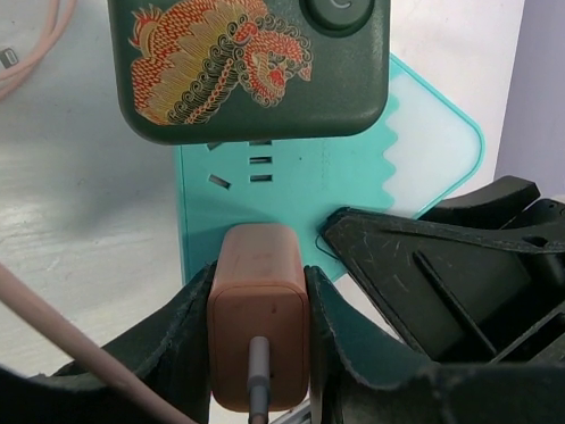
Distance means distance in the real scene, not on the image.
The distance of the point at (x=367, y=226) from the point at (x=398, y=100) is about 5 centimetres.
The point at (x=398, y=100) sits 15 centimetres from the camera.
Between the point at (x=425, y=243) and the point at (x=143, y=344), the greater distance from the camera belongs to the point at (x=425, y=243).
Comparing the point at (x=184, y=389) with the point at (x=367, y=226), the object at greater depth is the point at (x=367, y=226).
